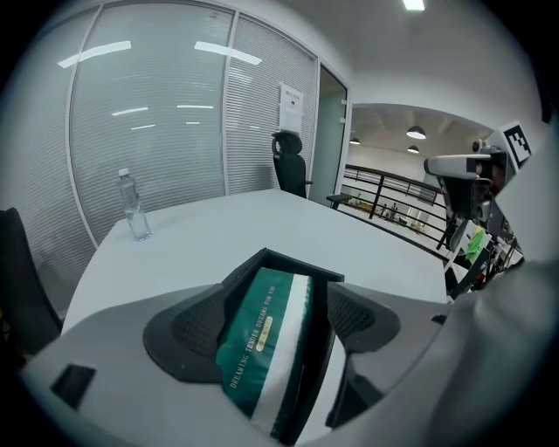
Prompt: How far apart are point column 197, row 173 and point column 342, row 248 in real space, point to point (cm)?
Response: 98.4 cm

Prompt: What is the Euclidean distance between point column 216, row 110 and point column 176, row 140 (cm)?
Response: 34.6 cm

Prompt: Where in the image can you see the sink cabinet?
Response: sink cabinet not visible

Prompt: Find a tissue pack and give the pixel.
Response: column 261, row 341

